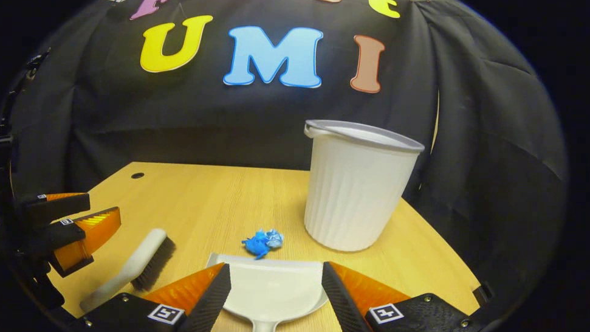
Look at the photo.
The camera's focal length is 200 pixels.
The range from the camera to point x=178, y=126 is 648 millimetres.
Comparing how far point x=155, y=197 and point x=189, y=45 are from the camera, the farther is point x=189, y=45.
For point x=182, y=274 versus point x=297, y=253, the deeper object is point x=297, y=253.
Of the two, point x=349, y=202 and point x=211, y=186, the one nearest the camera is point x=349, y=202.
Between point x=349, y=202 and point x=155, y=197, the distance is 473 millimetres.
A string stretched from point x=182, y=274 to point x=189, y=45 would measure 838 millimetres.
